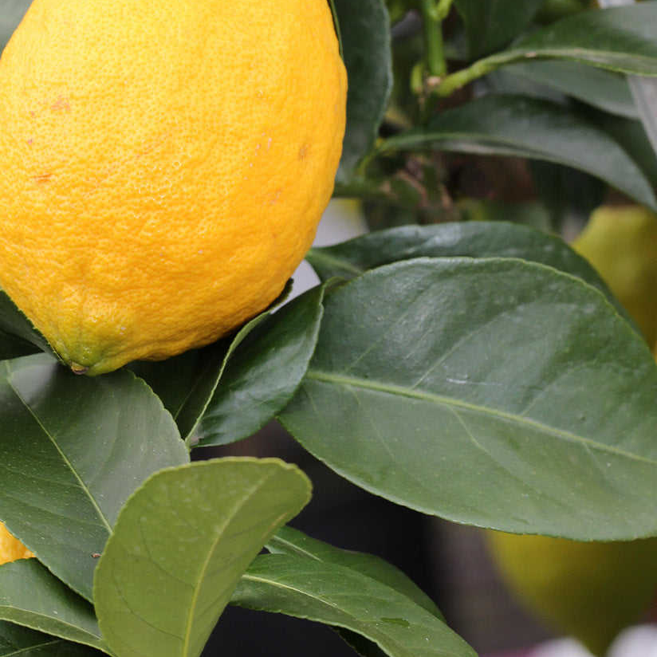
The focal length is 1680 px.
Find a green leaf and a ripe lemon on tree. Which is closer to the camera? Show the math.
Green leaf: at (454, 246), depth ≈ 37.5 cm
Ripe lemon on tree: at (167, 121), depth ≈ 31.6 cm
Compare the depths: 31.6 < 37.5
Closer to the camera: ripe lemon on tree
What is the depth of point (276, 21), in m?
0.332
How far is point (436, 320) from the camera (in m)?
0.346
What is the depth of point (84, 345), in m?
0.324
